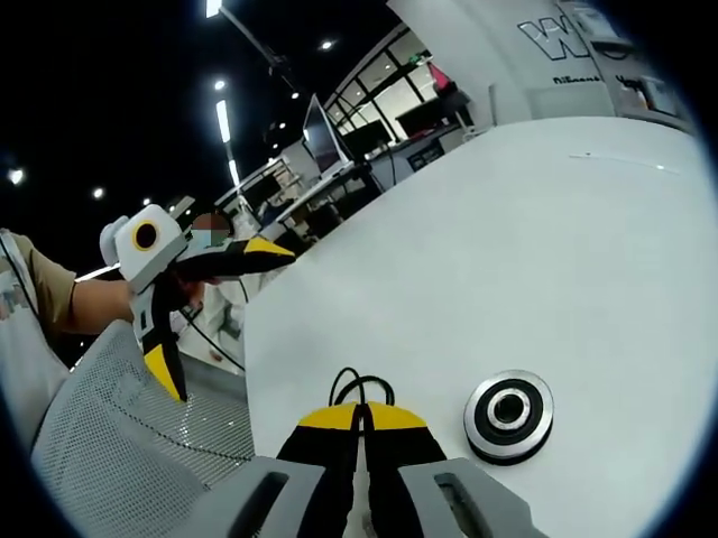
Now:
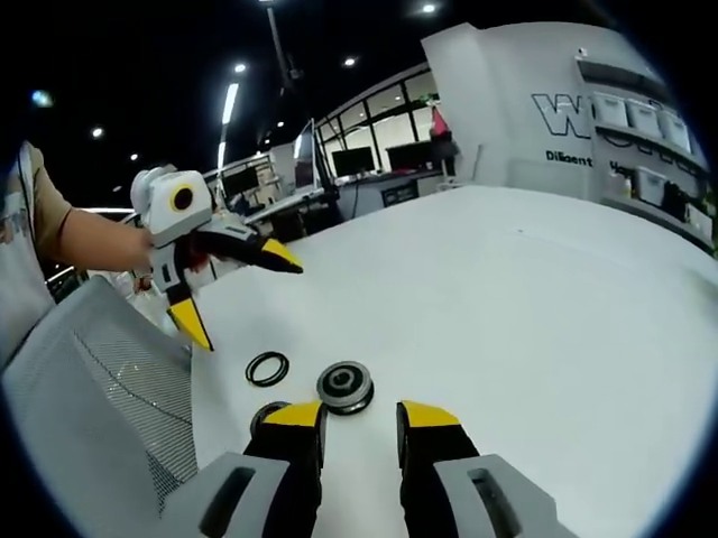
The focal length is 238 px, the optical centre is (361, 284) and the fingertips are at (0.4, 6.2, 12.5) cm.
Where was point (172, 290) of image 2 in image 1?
[146, 338]
